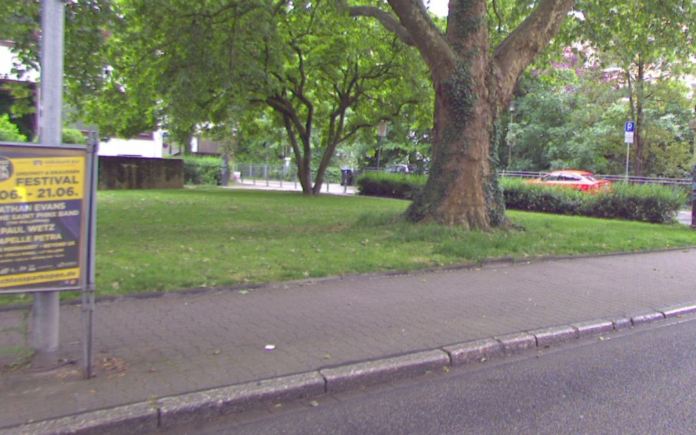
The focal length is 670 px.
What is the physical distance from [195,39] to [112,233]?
6.95 m

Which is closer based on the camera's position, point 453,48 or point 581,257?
point 581,257

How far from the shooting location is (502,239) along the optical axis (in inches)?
429

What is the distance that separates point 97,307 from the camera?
271 inches

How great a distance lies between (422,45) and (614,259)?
15.8 ft

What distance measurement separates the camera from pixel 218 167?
34.9 m

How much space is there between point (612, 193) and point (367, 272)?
14.4m

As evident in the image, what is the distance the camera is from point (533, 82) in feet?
116

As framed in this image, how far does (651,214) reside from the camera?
763 inches

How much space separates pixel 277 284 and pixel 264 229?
4257 mm

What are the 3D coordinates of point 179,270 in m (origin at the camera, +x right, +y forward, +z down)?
(-1.90, 8.13, 0.58)

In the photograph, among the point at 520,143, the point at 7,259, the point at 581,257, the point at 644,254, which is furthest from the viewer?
the point at 520,143

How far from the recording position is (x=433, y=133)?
1252 centimetres

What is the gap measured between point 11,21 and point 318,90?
16672 millimetres

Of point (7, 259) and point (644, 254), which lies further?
point (644, 254)

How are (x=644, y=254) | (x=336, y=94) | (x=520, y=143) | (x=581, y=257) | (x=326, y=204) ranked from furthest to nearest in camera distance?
(x=520, y=143) > (x=336, y=94) > (x=326, y=204) > (x=644, y=254) > (x=581, y=257)

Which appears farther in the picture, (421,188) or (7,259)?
(421,188)

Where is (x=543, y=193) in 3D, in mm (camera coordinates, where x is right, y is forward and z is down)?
(6766, 22456, -783)

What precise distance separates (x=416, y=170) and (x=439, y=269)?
159 inches

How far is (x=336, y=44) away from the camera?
982 inches

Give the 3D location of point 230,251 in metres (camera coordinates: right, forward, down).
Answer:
(-1.56, 9.45, 0.44)

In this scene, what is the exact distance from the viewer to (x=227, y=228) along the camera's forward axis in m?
12.6

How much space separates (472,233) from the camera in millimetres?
11432
